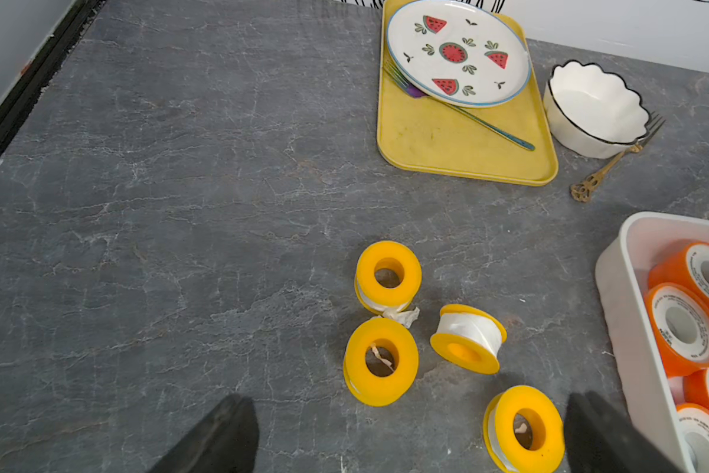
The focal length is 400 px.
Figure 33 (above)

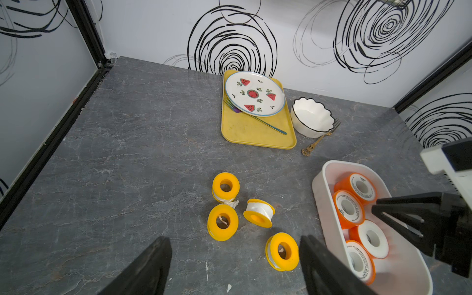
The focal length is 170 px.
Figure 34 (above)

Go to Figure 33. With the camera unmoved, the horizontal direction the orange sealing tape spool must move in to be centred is left.
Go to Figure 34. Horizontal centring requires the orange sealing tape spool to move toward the left.
